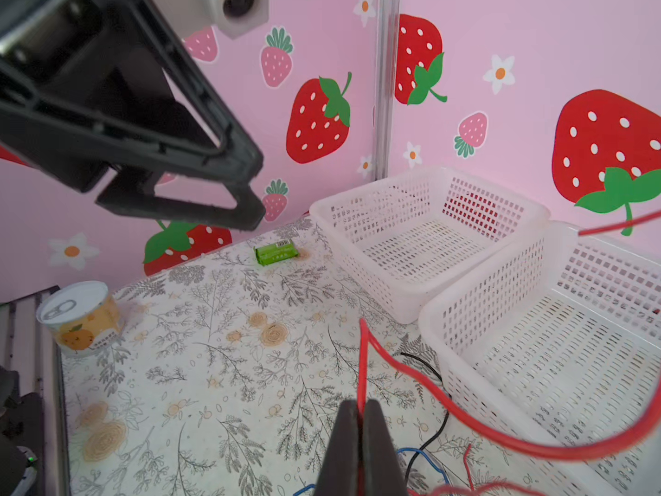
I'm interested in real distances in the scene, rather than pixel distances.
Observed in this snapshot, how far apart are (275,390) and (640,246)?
59.3 centimetres

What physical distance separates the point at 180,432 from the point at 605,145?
699 mm

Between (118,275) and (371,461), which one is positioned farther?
(118,275)

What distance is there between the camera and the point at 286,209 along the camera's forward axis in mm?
767

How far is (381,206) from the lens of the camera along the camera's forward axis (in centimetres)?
61.3

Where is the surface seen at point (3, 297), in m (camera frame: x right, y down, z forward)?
(-0.497, 0.070, 0.533)

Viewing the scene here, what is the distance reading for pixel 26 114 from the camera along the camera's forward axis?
0.098 meters

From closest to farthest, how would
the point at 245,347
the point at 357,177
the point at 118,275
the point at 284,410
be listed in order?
the point at 284,410, the point at 245,347, the point at 118,275, the point at 357,177

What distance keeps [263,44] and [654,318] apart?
74.1 centimetres

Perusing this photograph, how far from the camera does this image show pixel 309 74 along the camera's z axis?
65.5cm

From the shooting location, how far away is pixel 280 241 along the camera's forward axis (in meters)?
0.619

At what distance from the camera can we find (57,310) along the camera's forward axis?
0.438 meters

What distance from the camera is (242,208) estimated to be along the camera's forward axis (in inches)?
6.94

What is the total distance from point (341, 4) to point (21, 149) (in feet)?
2.223

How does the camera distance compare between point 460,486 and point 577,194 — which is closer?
point 460,486

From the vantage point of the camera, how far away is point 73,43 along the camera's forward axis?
0.361 feet

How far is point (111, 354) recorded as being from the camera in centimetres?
45.3

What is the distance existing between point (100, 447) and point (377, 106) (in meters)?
0.773

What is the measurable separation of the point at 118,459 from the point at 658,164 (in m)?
0.769

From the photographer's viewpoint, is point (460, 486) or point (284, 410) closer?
point (460, 486)

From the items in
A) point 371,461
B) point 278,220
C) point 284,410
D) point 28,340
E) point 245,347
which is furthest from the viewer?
point 278,220

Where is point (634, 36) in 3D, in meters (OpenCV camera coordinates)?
(0.426, -0.278, 0.389)

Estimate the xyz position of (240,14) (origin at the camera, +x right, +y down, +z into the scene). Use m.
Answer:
(-0.050, -0.124, 0.180)
